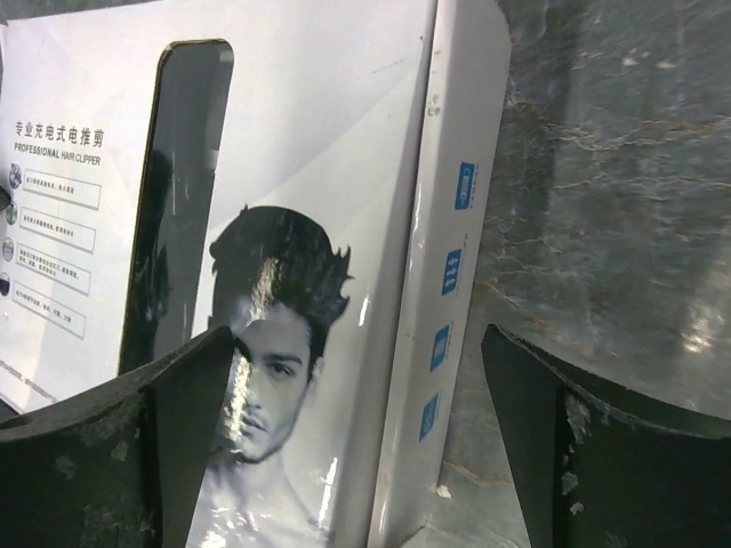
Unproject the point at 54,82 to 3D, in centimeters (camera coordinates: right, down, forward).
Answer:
(-15.3, -9.6, 21.9)

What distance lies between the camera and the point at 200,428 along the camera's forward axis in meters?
0.12

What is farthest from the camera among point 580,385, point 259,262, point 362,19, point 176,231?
point 176,231

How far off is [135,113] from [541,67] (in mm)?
164

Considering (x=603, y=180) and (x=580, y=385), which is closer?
(x=580, y=385)

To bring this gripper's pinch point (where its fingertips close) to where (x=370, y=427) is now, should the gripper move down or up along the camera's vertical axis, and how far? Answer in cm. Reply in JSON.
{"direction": "down", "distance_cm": 2.8}

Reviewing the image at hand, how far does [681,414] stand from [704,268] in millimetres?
94

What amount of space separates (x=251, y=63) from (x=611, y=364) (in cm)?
16.9

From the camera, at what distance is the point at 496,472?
0.646 ft

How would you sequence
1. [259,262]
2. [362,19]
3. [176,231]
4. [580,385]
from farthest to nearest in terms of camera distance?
[176,231]
[259,262]
[362,19]
[580,385]

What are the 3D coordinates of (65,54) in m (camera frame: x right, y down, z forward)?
(-0.144, -0.107, 0.213)

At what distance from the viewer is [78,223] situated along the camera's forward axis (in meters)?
0.21

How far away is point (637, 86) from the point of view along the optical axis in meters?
0.15

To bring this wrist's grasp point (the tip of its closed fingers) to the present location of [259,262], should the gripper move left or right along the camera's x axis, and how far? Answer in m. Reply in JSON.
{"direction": "left", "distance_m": 0.033}

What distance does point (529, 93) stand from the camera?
0.17 meters

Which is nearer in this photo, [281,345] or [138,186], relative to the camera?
[281,345]

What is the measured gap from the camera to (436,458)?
0.20 m

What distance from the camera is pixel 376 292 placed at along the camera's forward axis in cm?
13.4

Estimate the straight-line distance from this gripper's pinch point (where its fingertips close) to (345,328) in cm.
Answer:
1.3

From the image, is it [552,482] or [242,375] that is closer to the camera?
[552,482]

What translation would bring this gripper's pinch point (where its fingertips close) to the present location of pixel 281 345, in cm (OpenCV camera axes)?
(-2.5, 0.2, -0.2)

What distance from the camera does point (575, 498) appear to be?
0.287 ft

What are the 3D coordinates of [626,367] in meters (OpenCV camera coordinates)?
(0.097, 0.034, 0.163)

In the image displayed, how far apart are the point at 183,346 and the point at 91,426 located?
0.05 m

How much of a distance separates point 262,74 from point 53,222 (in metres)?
0.15

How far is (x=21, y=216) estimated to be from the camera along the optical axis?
0.788 feet
